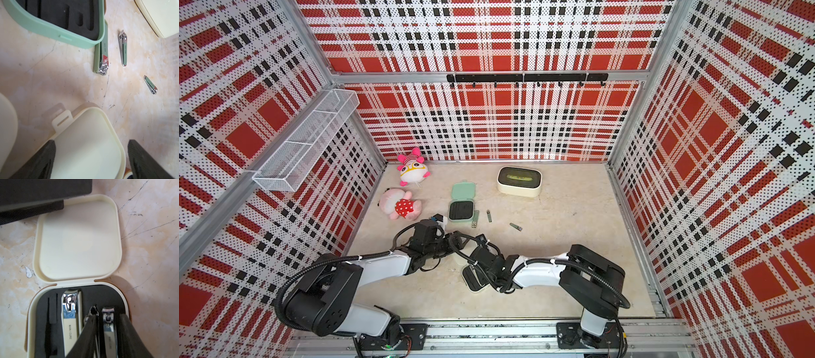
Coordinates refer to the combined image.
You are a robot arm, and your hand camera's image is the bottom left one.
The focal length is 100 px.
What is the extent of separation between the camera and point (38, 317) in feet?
0.43

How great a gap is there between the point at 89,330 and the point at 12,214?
0.14 m

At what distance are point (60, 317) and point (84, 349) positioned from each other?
0.213 ft

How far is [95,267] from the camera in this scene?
126 millimetres

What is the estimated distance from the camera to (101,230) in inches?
5.22

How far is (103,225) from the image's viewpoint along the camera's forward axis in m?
0.13

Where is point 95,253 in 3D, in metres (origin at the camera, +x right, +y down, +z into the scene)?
(0.009, -0.018, 0.129)

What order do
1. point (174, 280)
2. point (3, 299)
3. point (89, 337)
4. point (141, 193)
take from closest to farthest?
point (89, 337) → point (174, 280) → point (141, 193) → point (3, 299)

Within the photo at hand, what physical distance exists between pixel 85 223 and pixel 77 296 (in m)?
0.09

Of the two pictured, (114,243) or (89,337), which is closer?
(89,337)

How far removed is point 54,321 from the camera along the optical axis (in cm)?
12.5

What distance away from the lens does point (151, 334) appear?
102 millimetres

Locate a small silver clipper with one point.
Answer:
(109, 333)

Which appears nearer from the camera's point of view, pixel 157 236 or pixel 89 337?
pixel 89 337

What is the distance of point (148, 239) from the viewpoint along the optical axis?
0.12 meters

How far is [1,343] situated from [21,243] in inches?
4.85

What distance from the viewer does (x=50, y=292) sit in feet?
0.43

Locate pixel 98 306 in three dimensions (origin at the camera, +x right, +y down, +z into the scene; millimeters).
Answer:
(11, 39, 111)
